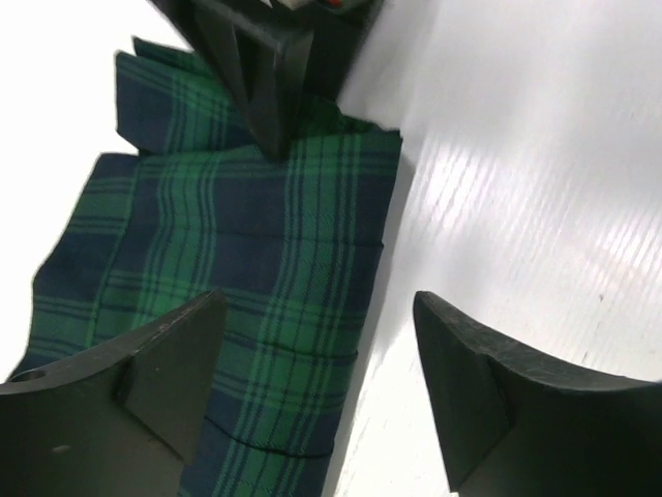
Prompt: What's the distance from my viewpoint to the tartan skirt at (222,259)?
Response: Approximately 22.4 centimetres

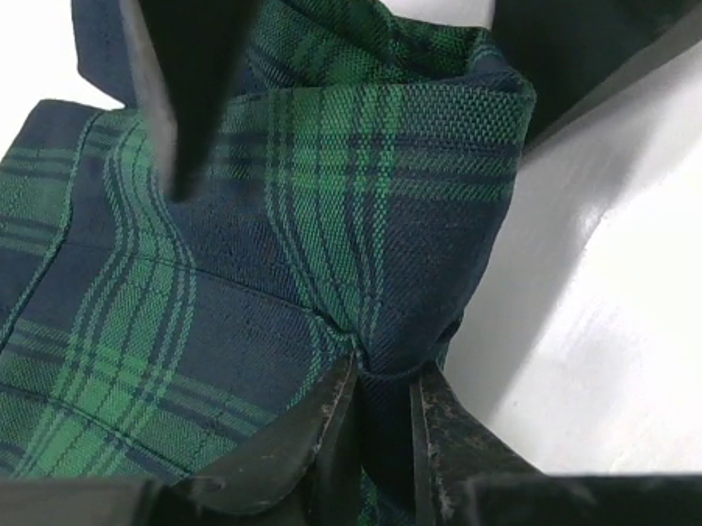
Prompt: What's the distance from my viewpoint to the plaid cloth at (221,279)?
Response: Approximately 17.3 centimetres

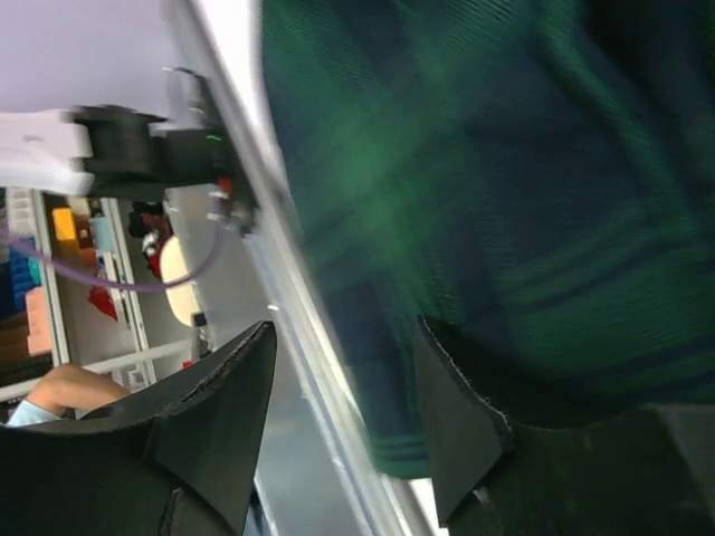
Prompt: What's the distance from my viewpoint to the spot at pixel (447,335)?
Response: Approximately 12.4 centimetres

